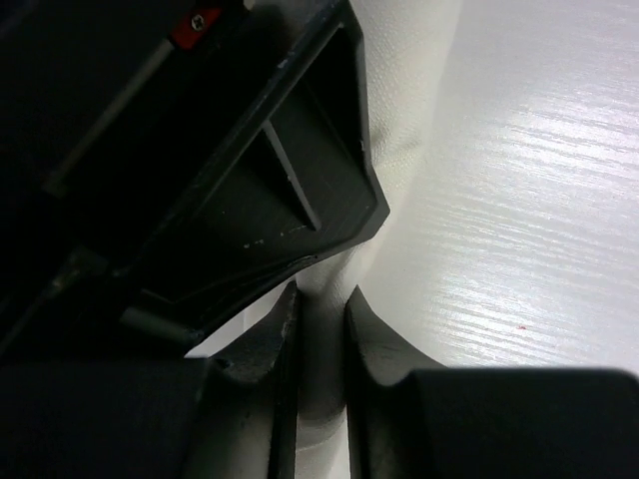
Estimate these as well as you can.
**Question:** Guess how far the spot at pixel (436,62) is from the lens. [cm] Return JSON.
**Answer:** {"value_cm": 13.8}

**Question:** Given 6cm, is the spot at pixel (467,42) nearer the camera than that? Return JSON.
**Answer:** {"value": false}

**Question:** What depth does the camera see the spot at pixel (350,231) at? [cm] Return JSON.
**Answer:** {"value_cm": 11.0}

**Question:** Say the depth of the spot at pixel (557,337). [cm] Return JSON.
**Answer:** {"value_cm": 14.9}

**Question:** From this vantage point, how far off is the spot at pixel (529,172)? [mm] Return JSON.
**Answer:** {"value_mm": 141}

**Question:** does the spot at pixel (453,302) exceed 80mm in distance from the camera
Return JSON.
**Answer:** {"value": true}

